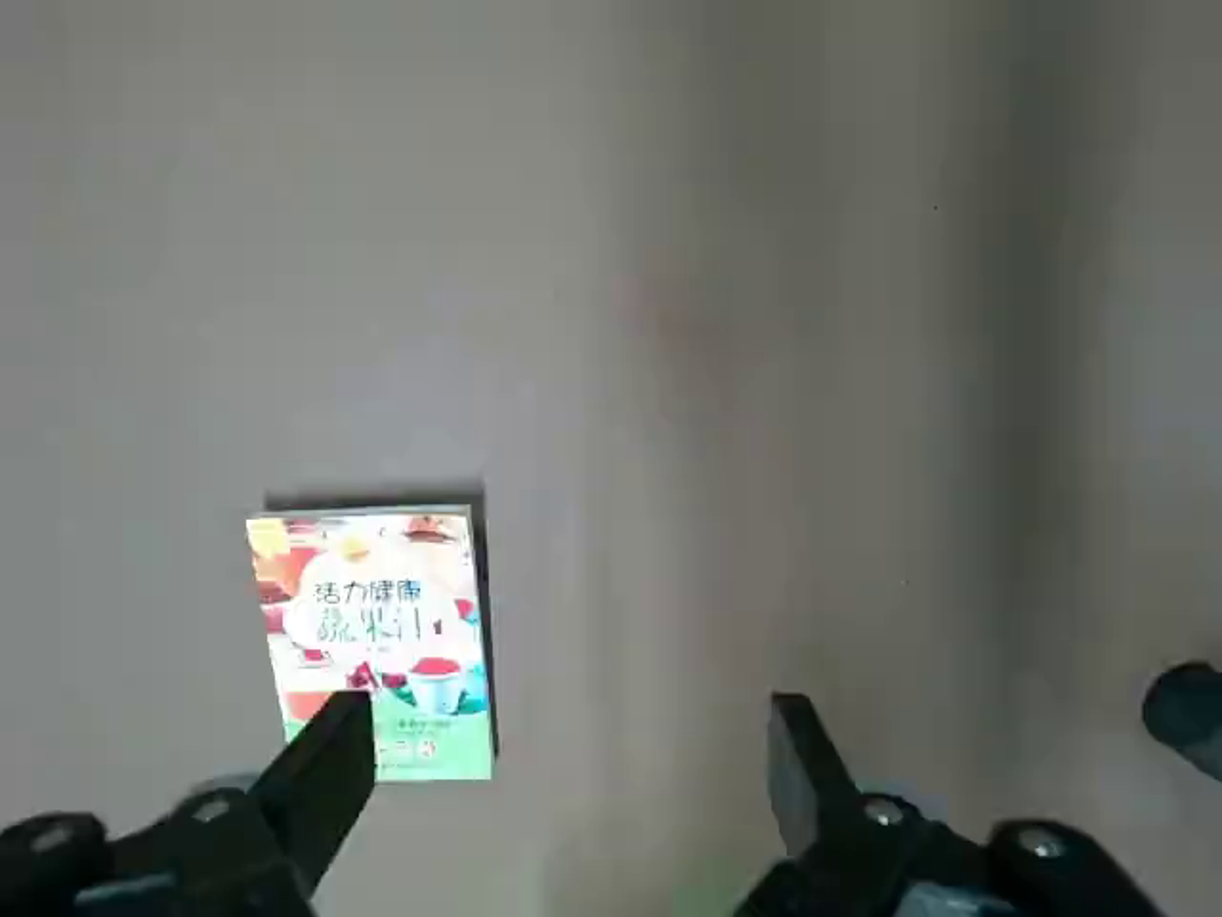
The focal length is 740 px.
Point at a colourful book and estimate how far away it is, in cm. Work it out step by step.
Position in the image: (371, 640)
Endpoints: (364, 494), (381, 780)
Size in pixels = sqrt((381 - 364)^2 + (780 - 494)^2) = 287 px
Actual size ≈ 24.9 cm
Distance = focal length * actual size / size in pixels = 740 * 24.9 / 287 = 64.2 cm
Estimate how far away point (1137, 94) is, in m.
0.556
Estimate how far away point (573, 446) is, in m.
0.589
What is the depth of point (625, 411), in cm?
58.5
